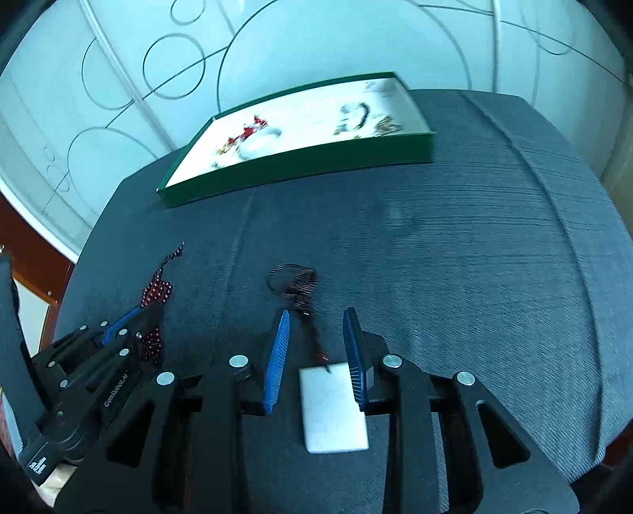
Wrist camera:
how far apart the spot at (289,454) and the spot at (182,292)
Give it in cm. 17.2
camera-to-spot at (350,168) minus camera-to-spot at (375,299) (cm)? 7.0
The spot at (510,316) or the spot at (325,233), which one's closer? spot at (510,316)
